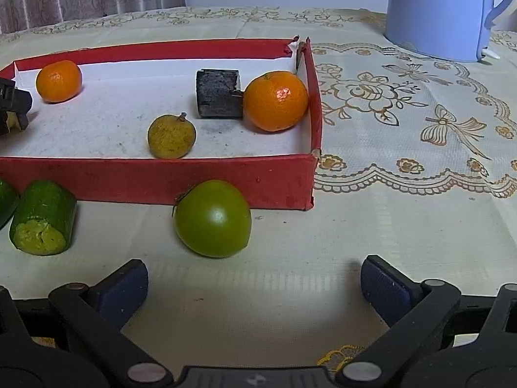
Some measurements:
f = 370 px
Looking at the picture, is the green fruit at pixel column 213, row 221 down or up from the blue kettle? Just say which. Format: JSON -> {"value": "down"}
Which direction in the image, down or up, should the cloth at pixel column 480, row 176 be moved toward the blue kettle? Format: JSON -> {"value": "up"}
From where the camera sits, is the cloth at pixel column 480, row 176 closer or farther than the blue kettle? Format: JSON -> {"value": "closer"}
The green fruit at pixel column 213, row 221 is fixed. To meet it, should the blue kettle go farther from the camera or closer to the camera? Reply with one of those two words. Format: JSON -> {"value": "closer"}
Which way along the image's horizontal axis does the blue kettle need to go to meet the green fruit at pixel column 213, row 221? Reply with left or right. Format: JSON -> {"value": "left"}
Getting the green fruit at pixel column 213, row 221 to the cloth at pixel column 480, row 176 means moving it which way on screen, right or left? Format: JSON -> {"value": "right"}
